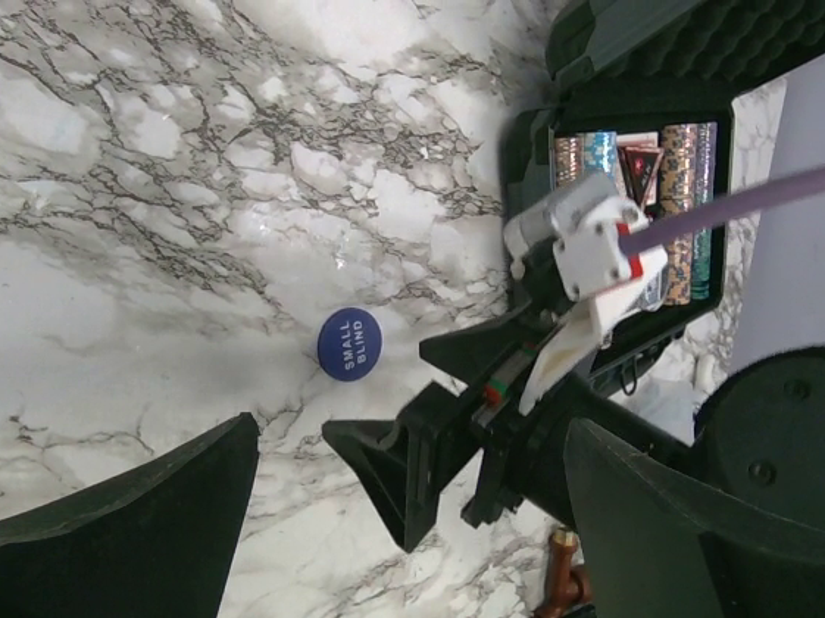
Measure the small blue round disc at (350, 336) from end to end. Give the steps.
True span ≈ 4.6 cm
Endpoints: (350, 308), (350, 380)
Span in the image = 380 - 308 = 72 px
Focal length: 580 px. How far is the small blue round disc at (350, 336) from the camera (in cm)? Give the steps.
Depth = focal length * true span / span in the image = 580 * 4.6 / 72 = 37.1 cm
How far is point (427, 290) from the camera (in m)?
0.409
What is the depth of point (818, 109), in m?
0.799
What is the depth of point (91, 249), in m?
0.262
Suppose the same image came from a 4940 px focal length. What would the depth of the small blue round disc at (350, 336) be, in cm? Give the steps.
Depth = focal length * true span / span in the image = 4940 * 4.6 / 72 = 315.6 cm
